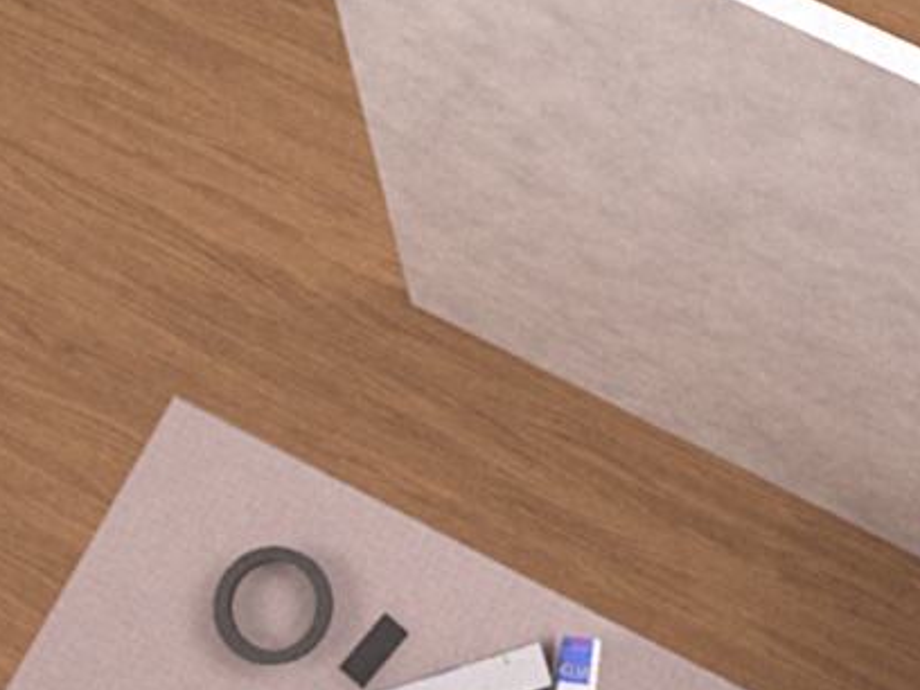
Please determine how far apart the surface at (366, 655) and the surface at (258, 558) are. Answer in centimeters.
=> Roughly 12.5 cm.
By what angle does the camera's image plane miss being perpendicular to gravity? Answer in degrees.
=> Roughly 12°.
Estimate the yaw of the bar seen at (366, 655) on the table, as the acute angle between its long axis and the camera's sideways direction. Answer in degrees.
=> Roughly 49°.
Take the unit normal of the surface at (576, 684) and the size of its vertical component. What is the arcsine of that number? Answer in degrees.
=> Roughly 90°.
